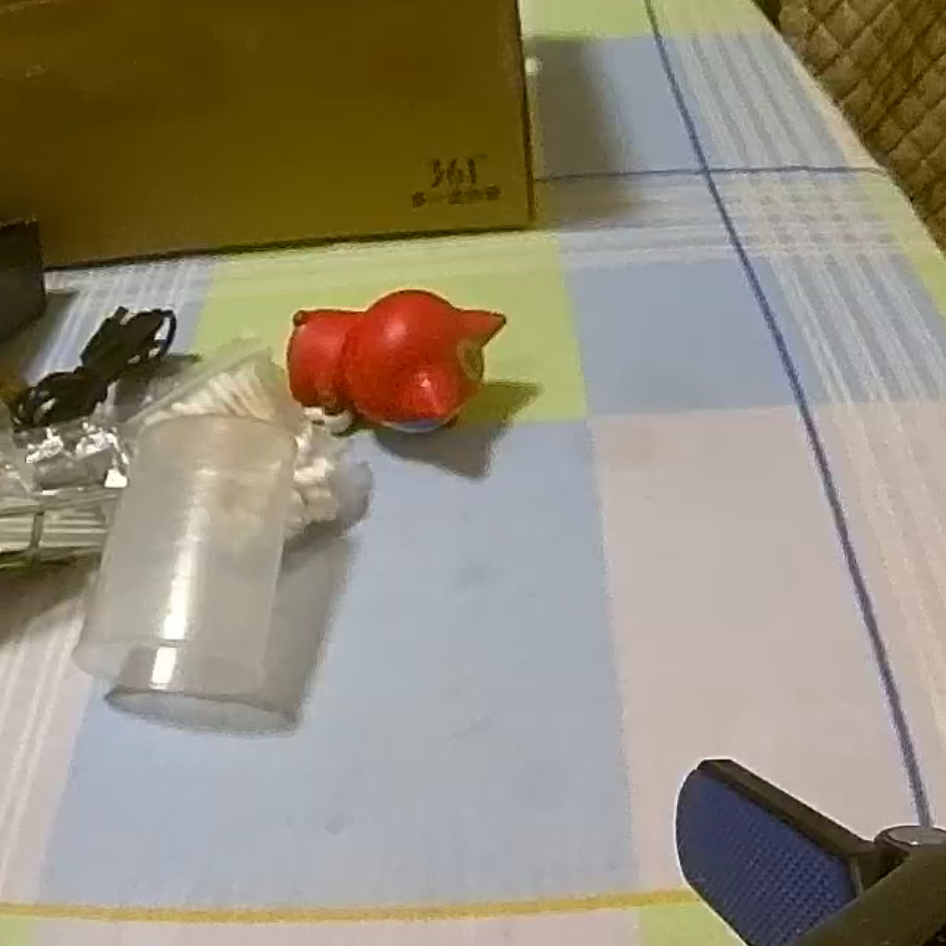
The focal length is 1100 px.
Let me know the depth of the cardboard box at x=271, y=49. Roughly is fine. 40 cm
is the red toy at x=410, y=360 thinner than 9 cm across Yes
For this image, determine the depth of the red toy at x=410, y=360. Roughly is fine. 34 cm
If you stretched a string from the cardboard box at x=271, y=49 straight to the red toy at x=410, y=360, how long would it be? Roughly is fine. 15 cm
